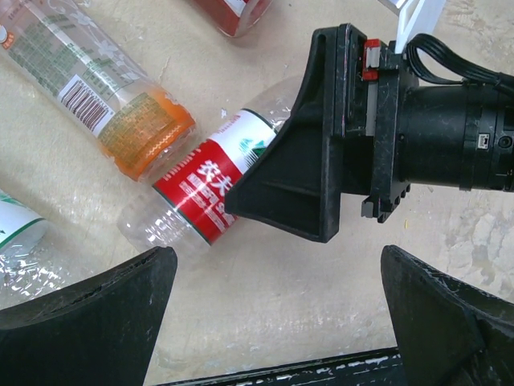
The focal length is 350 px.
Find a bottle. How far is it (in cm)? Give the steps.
Position in the image: (42, 34)
Endpoints: (47, 94), (103, 32)
Size in pixels = √((103 − 47)² + (94 − 32)²) = 84 px
Physical size ≈ 5.5 cm
Depth = focal length × physical size ÷ size in pixels = 350 × 5.5 ÷ 84 = 22.9 cm
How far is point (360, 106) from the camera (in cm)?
17.8
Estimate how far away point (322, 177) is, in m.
0.17
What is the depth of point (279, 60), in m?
0.33
